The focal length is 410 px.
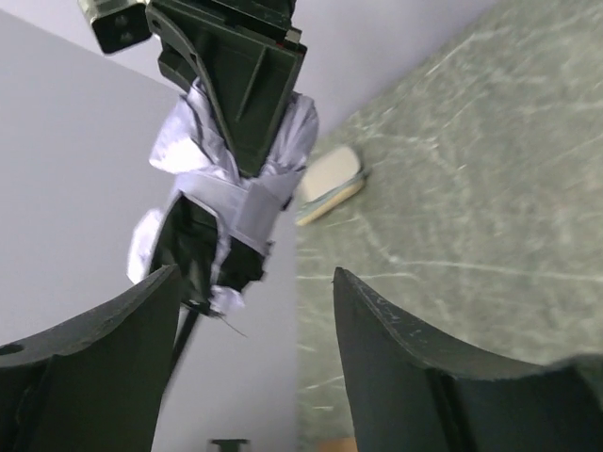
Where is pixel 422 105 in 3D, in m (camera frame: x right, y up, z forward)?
(0.220, 0.220, 0.760)

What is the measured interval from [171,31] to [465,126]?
1.795 ft

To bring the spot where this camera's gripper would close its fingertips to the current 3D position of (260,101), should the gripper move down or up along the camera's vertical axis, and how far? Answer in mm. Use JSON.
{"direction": "up", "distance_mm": 97}

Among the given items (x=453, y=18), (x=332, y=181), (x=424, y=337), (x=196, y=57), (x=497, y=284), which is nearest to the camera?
(x=424, y=337)

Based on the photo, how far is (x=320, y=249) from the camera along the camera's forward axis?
0.88 meters

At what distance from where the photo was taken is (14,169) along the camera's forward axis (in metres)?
0.63

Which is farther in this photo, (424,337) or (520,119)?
(520,119)

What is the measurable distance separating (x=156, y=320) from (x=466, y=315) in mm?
551

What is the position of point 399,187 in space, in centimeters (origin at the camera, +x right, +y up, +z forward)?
(17.6, 6.9, 74.8)

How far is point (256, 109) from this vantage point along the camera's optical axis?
0.834 feet

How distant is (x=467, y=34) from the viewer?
2.367ft

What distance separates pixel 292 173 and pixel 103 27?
0.559ft

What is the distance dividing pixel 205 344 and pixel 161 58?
1.843 feet

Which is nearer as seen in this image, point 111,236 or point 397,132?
point 111,236

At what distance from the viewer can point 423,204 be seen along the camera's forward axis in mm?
694

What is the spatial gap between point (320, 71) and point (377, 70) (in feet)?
0.38

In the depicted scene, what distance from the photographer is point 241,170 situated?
244mm

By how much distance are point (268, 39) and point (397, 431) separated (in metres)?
0.24

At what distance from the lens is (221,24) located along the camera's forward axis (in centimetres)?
24.6

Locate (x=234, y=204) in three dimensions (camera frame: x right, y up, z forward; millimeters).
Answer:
(-39, 12, 234)

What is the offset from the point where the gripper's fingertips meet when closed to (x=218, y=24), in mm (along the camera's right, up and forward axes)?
(-35, 142, 97)

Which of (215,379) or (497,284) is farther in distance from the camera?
(215,379)

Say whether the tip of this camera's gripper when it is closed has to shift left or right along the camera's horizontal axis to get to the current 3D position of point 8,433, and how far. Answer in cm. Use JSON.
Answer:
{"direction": "left", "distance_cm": 2.5}

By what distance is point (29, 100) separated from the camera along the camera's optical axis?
0.68 m

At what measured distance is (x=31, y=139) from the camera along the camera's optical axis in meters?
0.67

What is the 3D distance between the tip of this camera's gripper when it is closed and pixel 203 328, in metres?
0.64

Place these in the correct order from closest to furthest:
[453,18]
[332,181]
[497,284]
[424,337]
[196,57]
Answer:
[424,337] < [196,57] < [497,284] < [453,18] < [332,181]
